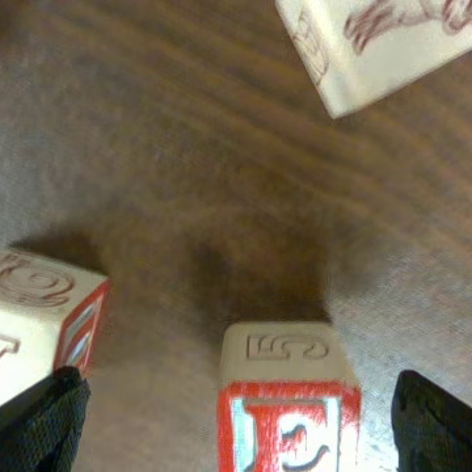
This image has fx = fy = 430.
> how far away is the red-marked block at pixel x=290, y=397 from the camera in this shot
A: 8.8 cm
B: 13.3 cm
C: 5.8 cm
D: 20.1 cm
A
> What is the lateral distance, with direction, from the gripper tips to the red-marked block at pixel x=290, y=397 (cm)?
Right by 1.1 cm.
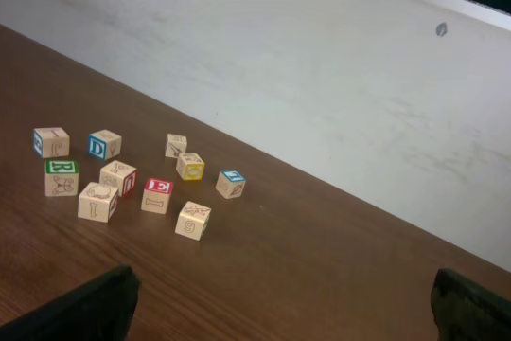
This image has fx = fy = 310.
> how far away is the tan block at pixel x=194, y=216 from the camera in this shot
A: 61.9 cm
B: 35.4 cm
B
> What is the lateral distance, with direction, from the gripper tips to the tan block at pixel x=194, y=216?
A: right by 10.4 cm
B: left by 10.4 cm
B
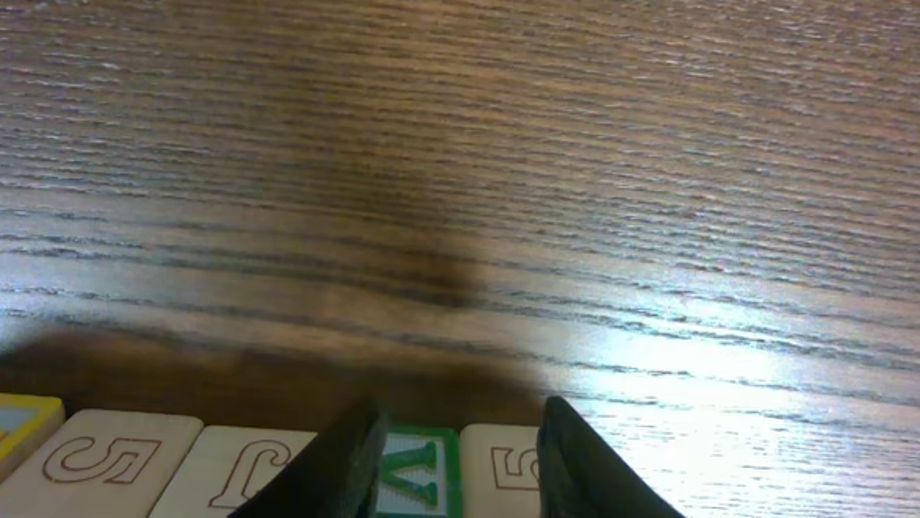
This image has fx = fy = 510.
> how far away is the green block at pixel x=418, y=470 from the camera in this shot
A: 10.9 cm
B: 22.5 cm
A
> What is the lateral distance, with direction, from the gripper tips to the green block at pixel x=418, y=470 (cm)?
Left by 0.8 cm.
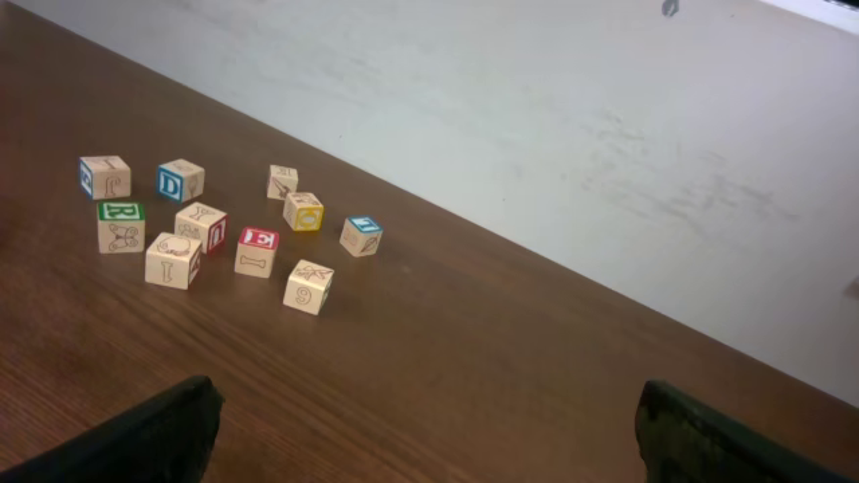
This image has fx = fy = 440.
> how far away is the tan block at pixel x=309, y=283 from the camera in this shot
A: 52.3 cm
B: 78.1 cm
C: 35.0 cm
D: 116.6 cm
C
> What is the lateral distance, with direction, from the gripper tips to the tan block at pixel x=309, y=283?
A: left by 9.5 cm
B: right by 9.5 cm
A
